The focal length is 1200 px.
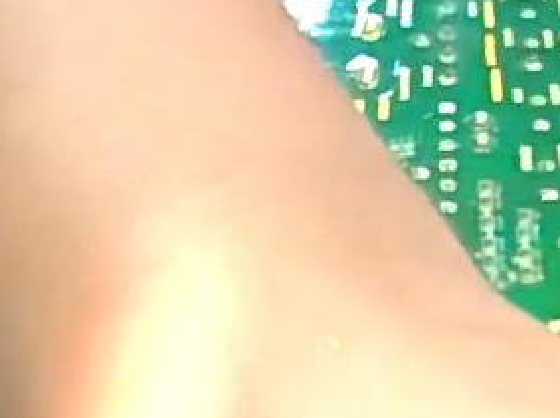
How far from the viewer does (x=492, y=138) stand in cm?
19.7

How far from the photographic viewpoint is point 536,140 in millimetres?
196

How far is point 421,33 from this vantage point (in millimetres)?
224

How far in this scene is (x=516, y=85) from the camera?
209mm

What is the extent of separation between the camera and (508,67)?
0.212 meters
